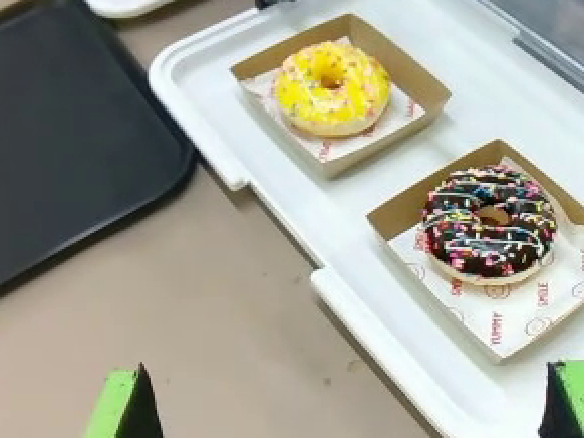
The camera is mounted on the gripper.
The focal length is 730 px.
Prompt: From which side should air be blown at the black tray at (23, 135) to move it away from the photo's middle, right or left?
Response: right

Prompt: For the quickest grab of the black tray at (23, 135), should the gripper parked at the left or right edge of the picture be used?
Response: left

